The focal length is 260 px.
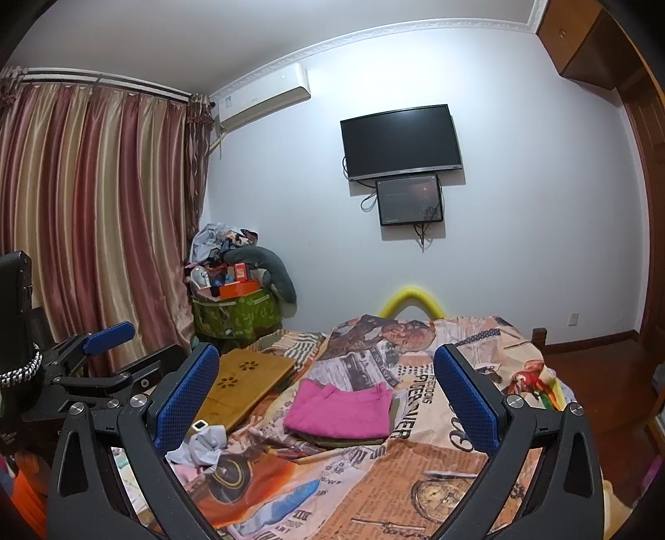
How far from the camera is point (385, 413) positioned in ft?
1.627

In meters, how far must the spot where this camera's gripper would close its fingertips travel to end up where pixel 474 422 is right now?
0.081

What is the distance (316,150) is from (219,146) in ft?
3.366

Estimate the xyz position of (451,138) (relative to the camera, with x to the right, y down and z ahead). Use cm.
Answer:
(75.9, -82.4, 125.8)

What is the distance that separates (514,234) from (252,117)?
2.162 m

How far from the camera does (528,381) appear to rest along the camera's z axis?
1.423ft

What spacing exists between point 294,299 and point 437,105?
171.0 cm

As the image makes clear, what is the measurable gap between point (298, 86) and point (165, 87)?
124.7 centimetres

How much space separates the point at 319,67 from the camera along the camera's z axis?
4.977ft

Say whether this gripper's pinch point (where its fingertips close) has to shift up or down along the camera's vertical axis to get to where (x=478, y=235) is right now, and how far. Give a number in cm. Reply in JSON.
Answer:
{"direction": "up", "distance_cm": 28.5}

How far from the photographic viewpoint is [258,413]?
2.318 ft

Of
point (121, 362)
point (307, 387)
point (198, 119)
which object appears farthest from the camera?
point (198, 119)

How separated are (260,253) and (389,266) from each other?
0.906m

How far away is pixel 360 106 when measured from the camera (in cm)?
148.9

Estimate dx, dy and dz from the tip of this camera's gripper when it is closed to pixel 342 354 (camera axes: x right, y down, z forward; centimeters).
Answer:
(5.8, 24.0, 73.6)

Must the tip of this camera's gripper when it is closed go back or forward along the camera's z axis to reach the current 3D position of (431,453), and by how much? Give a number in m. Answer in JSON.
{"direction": "forward", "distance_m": 0.250}

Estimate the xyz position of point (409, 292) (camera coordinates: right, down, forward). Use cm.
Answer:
(54.6, 11.1, 160.4)

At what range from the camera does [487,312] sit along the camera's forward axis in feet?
4.693

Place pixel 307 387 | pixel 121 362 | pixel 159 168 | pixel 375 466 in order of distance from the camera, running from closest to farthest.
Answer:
1. pixel 375 466
2. pixel 307 387
3. pixel 121 362
4. pixel 159 168

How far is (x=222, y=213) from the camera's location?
212.2 centimetres

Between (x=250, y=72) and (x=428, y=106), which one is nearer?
(x=428, y=106)

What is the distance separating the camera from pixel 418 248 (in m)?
1.550

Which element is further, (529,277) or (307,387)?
(529,277)

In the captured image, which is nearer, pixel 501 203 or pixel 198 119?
pixel 501 203

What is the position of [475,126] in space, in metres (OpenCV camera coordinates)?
(0.955, -0.944, 1.224)

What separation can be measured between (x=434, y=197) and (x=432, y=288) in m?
0.582

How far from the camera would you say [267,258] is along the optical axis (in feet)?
5.939
